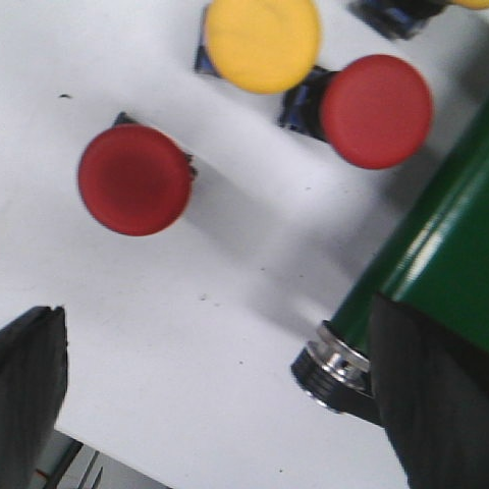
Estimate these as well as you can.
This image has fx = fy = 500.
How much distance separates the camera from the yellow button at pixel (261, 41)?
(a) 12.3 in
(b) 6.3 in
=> (b)
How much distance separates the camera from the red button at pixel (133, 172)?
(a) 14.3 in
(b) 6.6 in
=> (b)
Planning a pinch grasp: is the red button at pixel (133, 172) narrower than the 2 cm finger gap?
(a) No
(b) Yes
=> (a)
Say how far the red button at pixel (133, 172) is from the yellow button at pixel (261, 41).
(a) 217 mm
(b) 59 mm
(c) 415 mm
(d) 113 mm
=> (b)
